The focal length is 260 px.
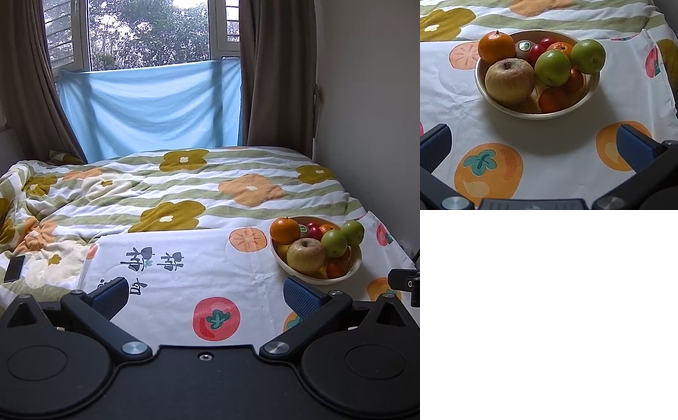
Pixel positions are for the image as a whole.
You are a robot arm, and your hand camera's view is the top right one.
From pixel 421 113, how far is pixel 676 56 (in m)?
0.70

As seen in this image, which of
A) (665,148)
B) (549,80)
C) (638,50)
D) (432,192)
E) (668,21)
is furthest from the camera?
(668,21)

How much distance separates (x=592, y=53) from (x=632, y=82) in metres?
0.11

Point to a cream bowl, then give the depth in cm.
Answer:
(565, 110), 36.4 cm

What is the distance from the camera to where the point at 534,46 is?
0.43 m

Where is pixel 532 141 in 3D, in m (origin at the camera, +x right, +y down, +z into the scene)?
(-0.022, 0.052, 0.370)

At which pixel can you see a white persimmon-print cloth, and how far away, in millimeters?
(443, 91), 419 millimeters

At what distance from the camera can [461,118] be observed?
1.273 ft

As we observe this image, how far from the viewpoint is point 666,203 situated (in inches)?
2.30

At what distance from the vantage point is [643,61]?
46.9 cm

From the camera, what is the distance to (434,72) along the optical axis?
1.464ft

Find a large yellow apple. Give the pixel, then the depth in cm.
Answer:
[508, 80], 35.6 cm

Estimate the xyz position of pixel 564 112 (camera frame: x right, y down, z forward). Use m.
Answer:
(0.022, 0.010, 0.363)

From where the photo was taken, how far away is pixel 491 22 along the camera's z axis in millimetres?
827

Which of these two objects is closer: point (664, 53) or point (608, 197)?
point (608, 197)

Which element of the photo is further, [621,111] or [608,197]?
[621,111]

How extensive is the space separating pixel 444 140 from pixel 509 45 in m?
0.30

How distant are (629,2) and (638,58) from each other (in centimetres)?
52.4

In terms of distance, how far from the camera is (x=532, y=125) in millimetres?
387

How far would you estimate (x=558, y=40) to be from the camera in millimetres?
474
